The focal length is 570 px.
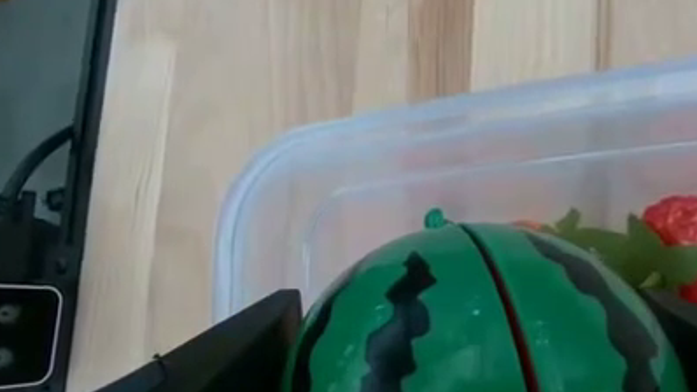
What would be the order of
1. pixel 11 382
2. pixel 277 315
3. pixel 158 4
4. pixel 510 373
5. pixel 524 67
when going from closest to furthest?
pixel 510 373 → pixel 277 315 → pixel 524 67 → pixel 11 382 → pixel 158 4

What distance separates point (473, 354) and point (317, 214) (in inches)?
6.16

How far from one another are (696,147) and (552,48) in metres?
0.06

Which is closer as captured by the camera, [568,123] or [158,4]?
[568,123]

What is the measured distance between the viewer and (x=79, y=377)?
0.873 feet

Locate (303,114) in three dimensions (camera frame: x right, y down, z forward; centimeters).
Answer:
(-1.7, -3.2, 23.0)

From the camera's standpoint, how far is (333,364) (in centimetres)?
7.1

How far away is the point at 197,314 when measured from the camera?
0.24 m

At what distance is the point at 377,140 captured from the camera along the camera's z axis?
11.5cm

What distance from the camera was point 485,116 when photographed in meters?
0.10

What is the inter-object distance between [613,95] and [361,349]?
6.2 cm

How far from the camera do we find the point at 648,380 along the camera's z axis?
65 millimetres

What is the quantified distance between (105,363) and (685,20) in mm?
263

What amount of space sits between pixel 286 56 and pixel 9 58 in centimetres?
182.9

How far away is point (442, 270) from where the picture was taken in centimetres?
7.4

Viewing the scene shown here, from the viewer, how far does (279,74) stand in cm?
23.9

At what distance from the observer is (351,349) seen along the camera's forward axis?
0.07 meters

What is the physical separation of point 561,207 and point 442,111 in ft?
0.28

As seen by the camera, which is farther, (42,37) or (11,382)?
(42,37)

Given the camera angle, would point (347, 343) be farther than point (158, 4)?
No

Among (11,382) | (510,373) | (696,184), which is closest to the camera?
(510,373)

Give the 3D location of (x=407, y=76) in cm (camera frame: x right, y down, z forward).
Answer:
(2.2, -4.4, 21.0)

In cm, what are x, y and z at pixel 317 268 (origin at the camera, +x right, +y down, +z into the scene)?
(-1.1, 2.7, 21.5)
